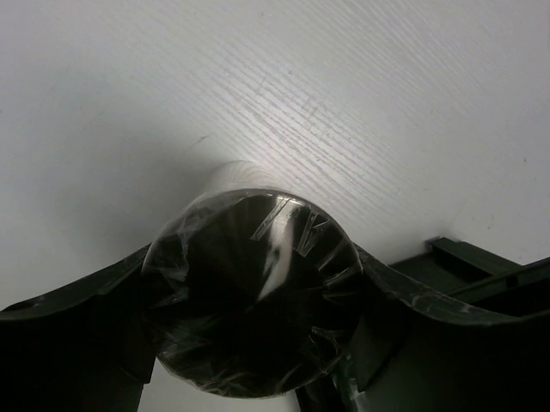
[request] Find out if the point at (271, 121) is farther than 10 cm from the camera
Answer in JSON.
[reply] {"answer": true}
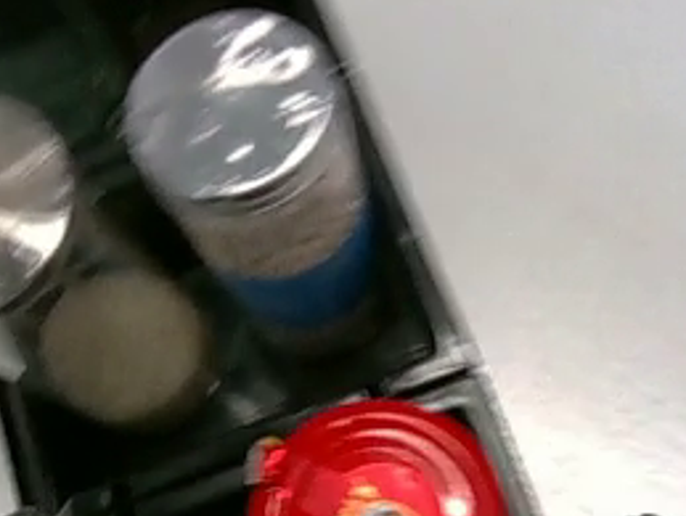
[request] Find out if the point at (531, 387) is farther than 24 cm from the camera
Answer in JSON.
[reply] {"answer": true}
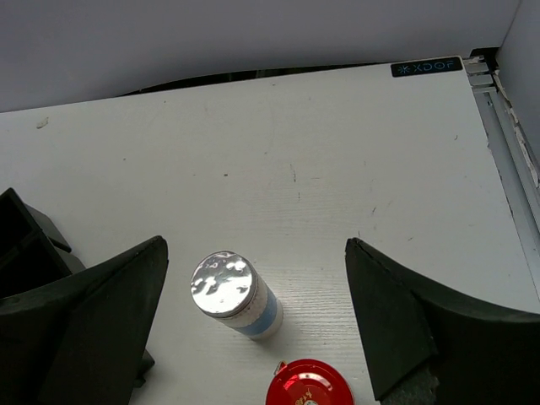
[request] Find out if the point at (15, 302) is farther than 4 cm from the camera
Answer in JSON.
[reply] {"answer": true}
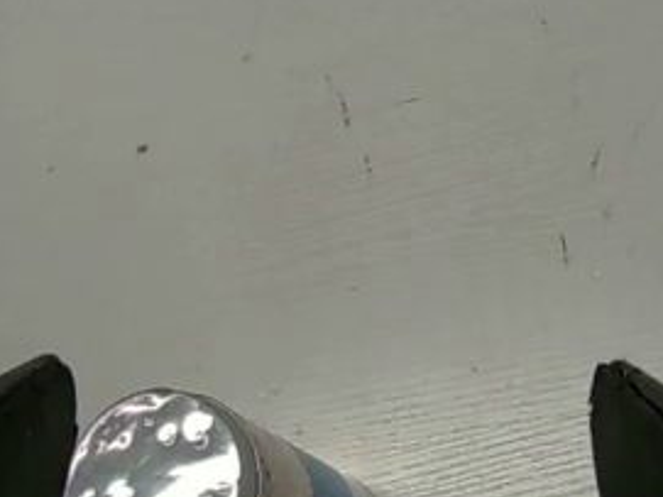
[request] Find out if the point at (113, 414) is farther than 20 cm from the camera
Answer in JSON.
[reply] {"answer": true}
